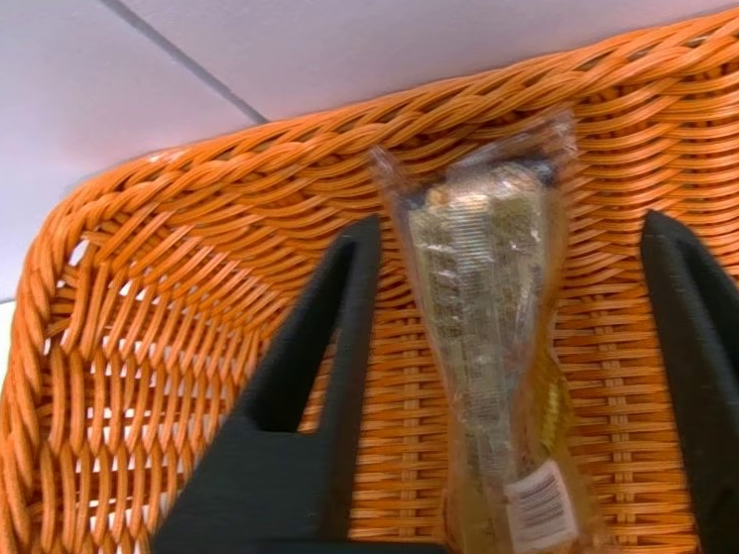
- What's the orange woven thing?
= It's a wicker basket.
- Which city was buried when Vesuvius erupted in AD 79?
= Pompeii was buried by the eruption, along with nearby Herculaneum.
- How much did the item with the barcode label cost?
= I can't tell its price from the photo.
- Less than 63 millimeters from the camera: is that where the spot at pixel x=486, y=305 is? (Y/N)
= N
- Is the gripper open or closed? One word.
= Open
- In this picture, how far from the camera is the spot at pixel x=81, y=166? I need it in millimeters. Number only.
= 215
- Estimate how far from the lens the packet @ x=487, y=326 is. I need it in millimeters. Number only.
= 154
